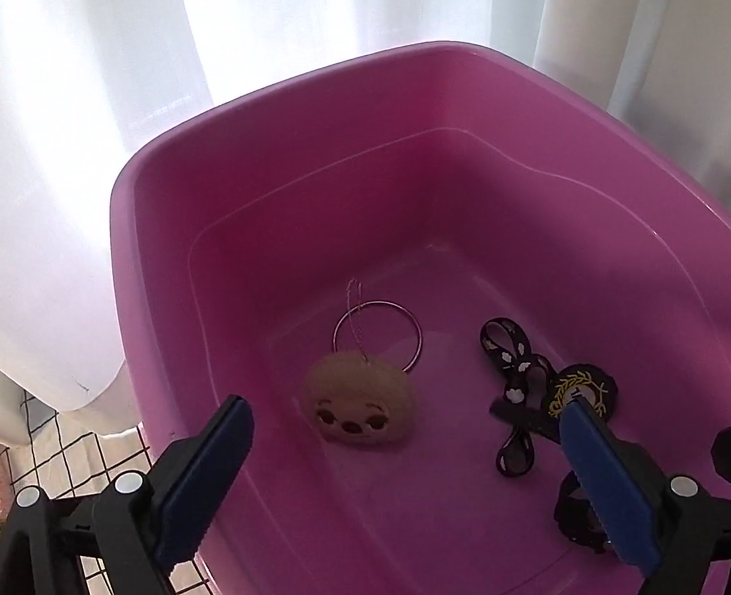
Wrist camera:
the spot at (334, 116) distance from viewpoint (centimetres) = 24.0
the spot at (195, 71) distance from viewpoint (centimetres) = 19.1
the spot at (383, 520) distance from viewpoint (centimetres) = 25.0
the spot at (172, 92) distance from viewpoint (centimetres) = 19.1
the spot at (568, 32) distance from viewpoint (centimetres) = 22.7
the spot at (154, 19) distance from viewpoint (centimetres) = 15.2
